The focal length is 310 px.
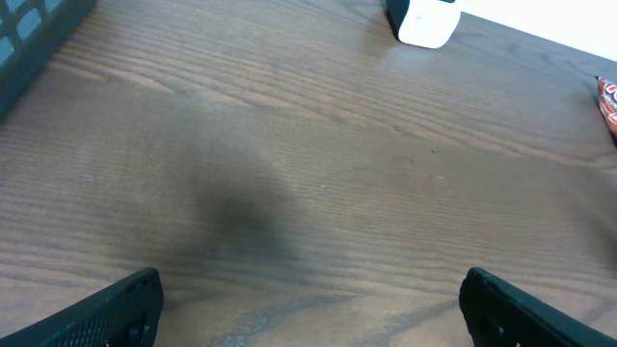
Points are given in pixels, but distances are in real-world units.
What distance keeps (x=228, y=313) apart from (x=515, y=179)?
0.37 metres

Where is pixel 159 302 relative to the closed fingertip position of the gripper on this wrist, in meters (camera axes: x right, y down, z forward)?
(-0.045, 0.005, -0.001)

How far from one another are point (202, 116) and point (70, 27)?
0.501 ft

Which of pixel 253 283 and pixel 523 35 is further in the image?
pixel 523 35

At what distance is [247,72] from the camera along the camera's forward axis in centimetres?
34.7

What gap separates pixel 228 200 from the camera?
0.26 metres

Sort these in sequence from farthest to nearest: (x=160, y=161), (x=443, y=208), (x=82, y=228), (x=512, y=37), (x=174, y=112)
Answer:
(x=512, y=37) → (x=443, y=208) → (x=174, y=112) → (x=160, y=161) → (x=82, y=228)

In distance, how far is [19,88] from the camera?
25.2 centimetres

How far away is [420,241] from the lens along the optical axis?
0.981 feet

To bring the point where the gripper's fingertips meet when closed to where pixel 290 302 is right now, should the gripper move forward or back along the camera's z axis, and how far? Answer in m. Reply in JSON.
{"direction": "forward", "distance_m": 0.141}

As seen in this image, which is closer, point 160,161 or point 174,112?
point 160,161

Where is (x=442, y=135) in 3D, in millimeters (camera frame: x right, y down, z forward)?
(162, -49, 389)

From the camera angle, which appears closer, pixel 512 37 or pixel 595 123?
pixel 595 123

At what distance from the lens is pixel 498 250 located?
12.69 inches

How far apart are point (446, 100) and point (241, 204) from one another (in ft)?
1.06

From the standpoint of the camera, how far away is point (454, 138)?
1.294ft

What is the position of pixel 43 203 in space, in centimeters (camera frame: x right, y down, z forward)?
(-19.1, 2.1, 22.1)

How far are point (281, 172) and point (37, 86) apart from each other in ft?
0.73

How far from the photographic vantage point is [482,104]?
453 millimetres

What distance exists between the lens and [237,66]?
13.64 inches

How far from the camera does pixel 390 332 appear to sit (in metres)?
0.25

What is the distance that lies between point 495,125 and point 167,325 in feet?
1.49

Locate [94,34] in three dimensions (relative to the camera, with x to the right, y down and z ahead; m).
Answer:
(-0.218, -0.141, 0.312)

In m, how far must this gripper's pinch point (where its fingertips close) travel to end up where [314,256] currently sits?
0.17

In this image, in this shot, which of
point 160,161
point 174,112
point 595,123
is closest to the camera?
point 160,161

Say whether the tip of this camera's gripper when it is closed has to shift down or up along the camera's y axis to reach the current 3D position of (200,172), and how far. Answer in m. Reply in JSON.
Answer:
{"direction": "up", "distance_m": 0.036}

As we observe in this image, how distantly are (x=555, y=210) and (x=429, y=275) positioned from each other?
0.22 m
